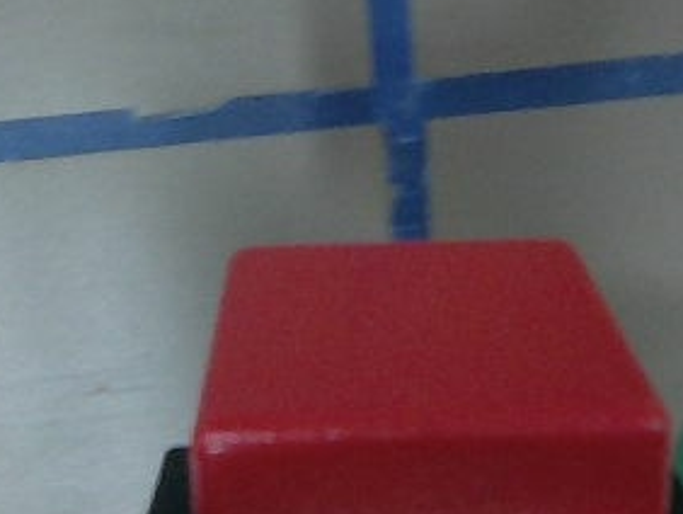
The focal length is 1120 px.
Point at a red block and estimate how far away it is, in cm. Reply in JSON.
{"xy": [429, 449], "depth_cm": 11.5}
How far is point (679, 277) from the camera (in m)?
0.28
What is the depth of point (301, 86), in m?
0.27
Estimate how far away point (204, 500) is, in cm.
11.8
